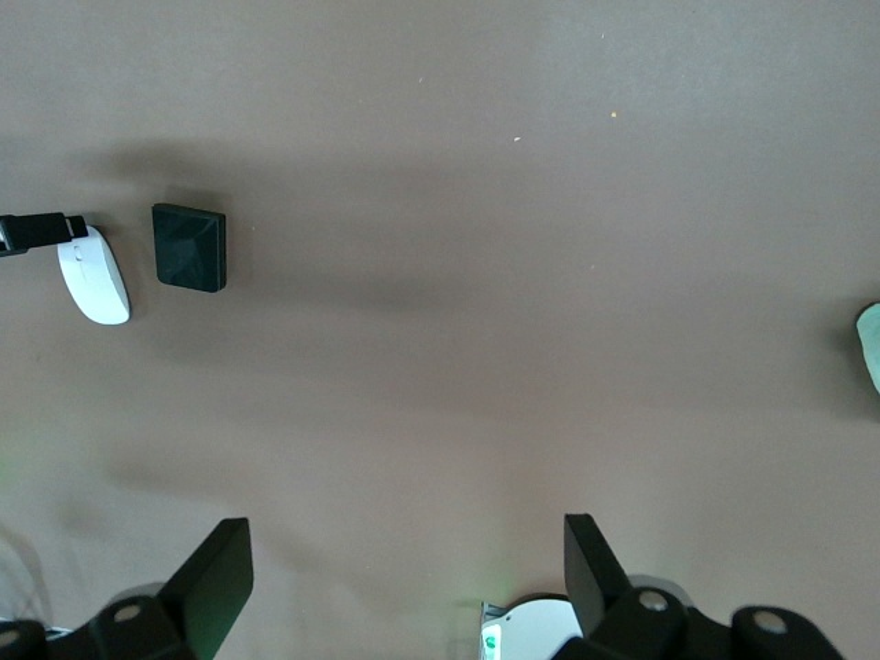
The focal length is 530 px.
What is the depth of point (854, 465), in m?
0.535
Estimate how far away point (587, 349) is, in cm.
53.4
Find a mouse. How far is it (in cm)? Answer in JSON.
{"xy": [94, 281], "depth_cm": 56.7}
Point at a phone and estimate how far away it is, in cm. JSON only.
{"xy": [190, 246], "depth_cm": 54.0}
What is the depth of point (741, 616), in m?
0.098
